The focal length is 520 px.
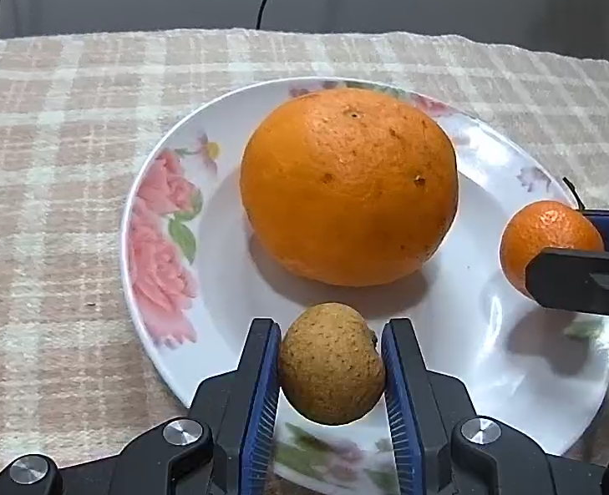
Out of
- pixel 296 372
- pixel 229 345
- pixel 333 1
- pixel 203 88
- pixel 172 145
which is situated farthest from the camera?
pixel 333 1

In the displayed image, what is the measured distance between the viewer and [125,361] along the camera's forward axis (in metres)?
0.162

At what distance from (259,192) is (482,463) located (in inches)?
4.34

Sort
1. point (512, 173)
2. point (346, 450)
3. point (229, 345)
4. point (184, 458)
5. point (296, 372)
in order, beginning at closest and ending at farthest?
point (184, 458), point (296, 372), point (346, 450), point (229, 345), point (512, 173)

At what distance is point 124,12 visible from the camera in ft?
1.387

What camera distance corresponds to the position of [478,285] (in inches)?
7.96

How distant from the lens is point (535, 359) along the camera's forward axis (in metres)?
0.169

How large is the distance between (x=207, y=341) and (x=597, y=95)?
36.8 centimetres

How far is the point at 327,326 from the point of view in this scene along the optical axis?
113 millimetres

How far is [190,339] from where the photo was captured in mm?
143

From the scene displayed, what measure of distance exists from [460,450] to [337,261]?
3.41 inches

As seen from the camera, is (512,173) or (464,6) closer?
(512,173)

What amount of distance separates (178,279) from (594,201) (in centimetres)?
23.2

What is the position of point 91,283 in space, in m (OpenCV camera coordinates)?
(-0.078, 0.014, 0.178)

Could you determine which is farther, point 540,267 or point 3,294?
point 3,294

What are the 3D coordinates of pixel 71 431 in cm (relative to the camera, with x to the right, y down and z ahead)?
(-7.3, 5.9, 14.2)

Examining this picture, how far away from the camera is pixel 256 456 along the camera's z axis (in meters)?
0.086

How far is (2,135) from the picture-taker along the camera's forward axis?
0.692ft

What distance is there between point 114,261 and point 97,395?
5.4 centimetres

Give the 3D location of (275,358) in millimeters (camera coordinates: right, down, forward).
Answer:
(-7, 25, 113)

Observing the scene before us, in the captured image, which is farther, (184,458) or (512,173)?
(512,173)

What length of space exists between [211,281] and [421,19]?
0.454 meters

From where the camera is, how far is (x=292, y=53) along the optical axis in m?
0.297
